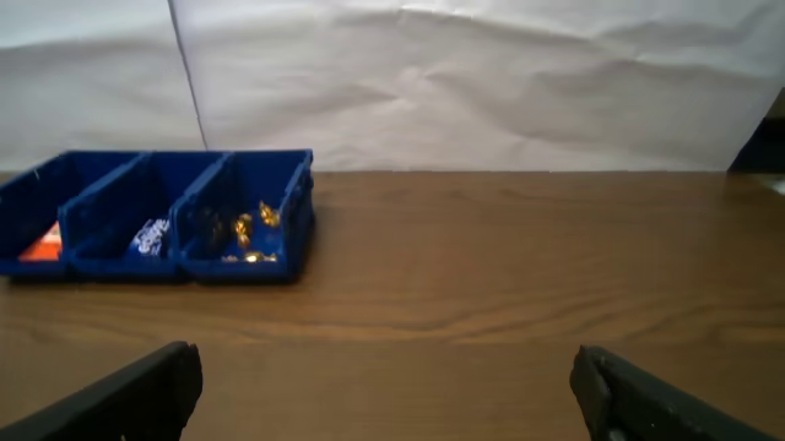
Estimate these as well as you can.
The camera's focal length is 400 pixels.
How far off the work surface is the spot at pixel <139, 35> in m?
around 0.19 m

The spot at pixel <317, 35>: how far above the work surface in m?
around 0.19 m

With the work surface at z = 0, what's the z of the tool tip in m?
around 0.17 m

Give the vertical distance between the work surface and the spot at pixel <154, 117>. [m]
around 0.09 m

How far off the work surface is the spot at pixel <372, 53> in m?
around 0.17 m

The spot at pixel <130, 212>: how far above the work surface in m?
around 0.04 m

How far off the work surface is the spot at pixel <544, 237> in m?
around 0.00 m

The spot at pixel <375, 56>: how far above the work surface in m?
around 0.16 m

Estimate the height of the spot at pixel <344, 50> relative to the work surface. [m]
around 0.17 m

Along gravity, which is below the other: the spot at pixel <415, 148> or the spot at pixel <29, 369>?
the spot at pixel <29, 369>

